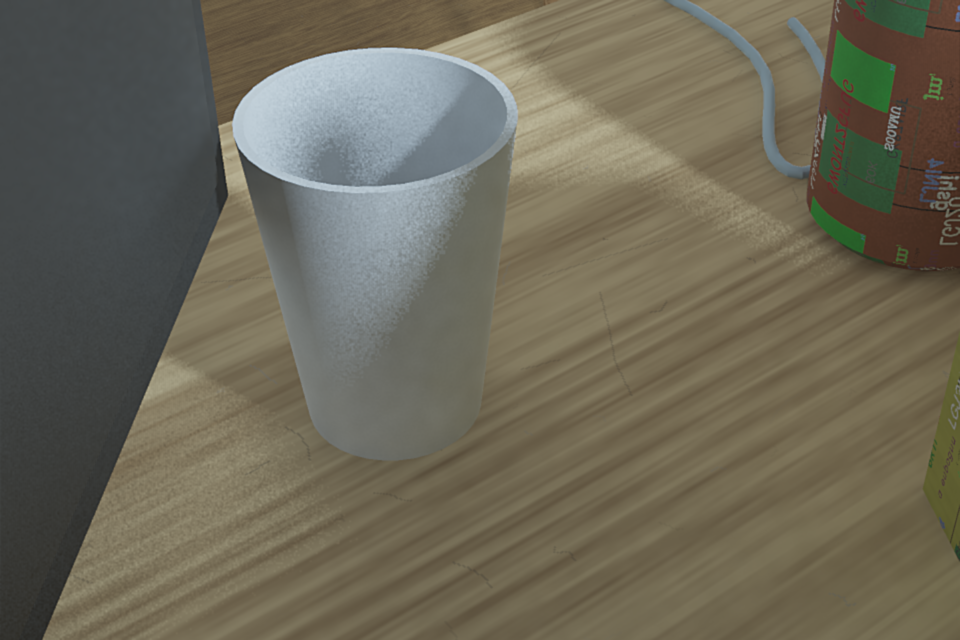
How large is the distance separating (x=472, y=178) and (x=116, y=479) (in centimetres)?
15.7

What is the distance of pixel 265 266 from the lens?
555 millimetres

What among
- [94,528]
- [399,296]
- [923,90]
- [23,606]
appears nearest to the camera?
[23,606]

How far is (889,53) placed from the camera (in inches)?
19.55

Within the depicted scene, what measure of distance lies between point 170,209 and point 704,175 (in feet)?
0.918

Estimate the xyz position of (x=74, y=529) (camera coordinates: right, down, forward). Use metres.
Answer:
(-0.089, 0.046, 0.324)

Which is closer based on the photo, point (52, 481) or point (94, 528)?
point (52, 481)

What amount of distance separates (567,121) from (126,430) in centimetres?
32.6

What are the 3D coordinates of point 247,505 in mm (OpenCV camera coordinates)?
(-72, 58, 456)

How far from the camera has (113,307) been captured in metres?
0.341

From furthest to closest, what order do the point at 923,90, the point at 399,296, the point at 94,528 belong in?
1. the point at 923,90
2. the point at 94,528
3. the point at 399,296

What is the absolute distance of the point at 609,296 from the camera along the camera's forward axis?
0.537 m

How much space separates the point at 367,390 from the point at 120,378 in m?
0.112

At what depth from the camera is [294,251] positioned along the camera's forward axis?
0.418 metres

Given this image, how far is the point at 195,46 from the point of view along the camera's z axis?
0.397m

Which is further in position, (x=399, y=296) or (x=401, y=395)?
(x=401, y=395)

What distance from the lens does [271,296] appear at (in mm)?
540

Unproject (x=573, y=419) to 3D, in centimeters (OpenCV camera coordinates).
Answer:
(3.1, 3.3, 48.5)

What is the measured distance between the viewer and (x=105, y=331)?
1.104 ft

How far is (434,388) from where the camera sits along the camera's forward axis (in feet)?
1.484

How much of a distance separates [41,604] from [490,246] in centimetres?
17.7

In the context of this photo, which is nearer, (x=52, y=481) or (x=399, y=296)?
(x=52, y=481)

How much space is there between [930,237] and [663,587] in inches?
7.26
